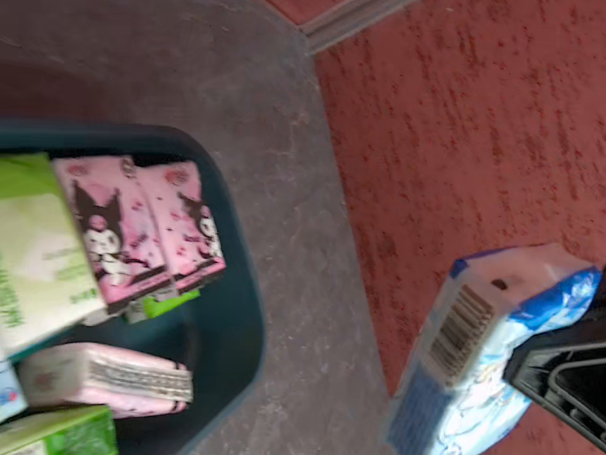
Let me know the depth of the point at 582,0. 0.673 m
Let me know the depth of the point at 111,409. 0.211 m
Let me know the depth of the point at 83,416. 0.197 m
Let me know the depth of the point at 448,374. 0.140 m
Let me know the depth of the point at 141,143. 0.276 m
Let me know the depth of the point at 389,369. 0.784 m
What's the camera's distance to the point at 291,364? 0.481 m
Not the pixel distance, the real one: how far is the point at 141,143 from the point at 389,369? 0.623 m
